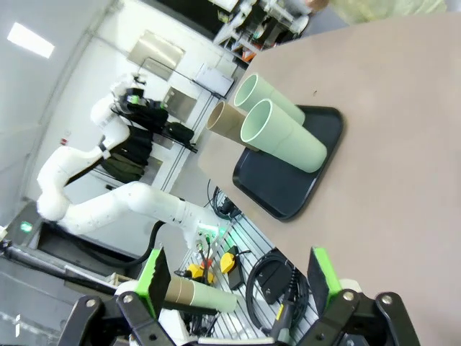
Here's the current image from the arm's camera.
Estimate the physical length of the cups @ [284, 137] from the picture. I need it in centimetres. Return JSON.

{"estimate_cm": 17.4}

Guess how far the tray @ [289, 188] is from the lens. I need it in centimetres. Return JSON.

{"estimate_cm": 55.6}

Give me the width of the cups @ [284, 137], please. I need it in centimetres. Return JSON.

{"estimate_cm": 7.5}

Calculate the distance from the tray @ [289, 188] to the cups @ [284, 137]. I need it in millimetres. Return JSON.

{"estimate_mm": 153}

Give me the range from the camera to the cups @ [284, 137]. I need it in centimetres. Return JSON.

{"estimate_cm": 43.7}

